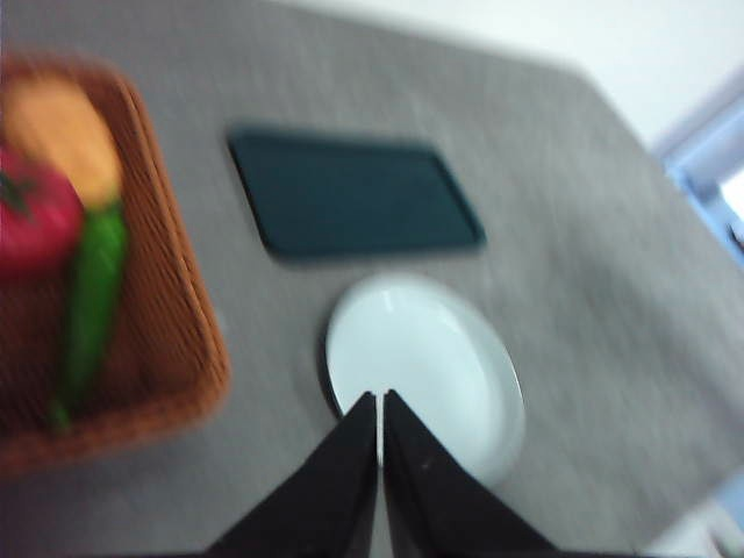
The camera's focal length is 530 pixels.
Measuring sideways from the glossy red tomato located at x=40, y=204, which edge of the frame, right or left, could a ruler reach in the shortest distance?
left
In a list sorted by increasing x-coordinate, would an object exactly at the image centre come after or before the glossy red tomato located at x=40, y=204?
after
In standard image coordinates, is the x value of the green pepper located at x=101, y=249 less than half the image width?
yes
